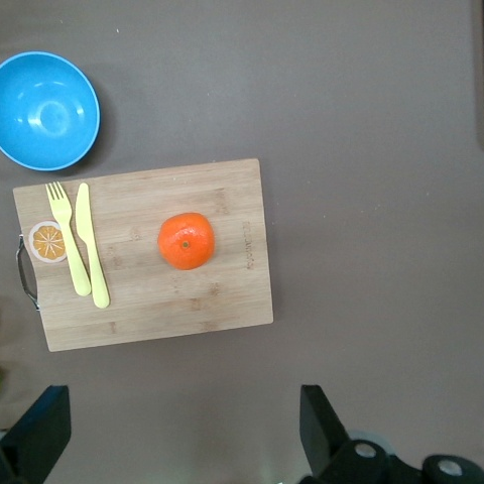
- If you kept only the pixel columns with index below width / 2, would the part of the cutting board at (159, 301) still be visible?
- yes
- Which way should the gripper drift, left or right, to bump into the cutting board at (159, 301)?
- left
